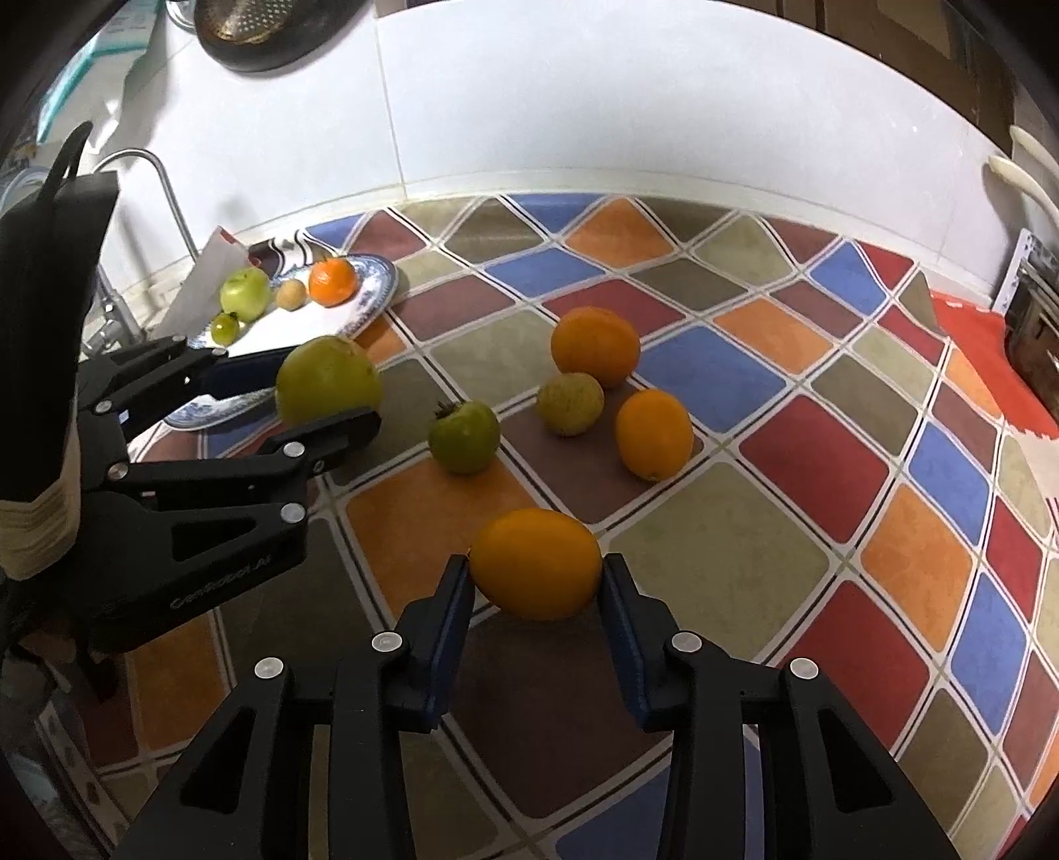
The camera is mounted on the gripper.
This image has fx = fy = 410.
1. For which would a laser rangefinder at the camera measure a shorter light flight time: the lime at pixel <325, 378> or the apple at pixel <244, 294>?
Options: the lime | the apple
the lime
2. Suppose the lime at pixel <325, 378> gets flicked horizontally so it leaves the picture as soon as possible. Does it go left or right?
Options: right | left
left
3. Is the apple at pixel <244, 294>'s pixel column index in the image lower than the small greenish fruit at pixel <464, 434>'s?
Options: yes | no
yes
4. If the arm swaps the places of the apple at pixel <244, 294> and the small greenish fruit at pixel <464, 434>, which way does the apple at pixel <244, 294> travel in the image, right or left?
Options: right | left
right
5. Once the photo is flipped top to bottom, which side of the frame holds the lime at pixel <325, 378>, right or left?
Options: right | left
left
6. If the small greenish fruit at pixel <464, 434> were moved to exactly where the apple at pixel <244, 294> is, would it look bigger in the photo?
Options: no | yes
no
